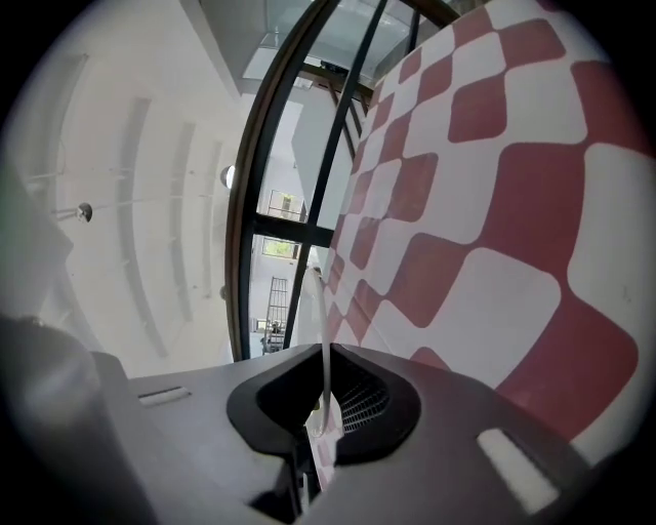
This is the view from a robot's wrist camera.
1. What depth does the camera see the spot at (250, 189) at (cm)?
36.2
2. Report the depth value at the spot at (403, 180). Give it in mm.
174
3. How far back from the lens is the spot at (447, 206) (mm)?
116
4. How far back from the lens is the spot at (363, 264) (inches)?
9.6
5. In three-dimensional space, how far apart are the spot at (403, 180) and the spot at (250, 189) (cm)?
36.8
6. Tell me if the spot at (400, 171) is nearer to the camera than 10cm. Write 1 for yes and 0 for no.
0
